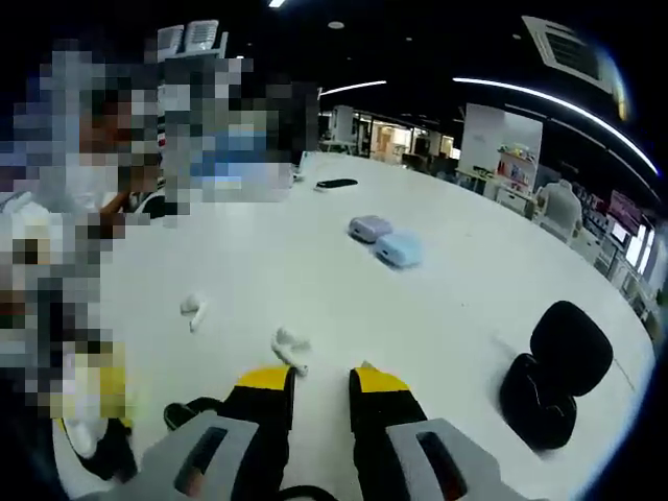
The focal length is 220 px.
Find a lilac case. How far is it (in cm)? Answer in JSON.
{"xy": [367, 229], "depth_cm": 26.2}
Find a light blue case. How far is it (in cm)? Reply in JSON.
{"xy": [400, 249], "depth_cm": 22.0}
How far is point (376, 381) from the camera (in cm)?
8.8
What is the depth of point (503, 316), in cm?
16.3
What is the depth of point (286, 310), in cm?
16.6
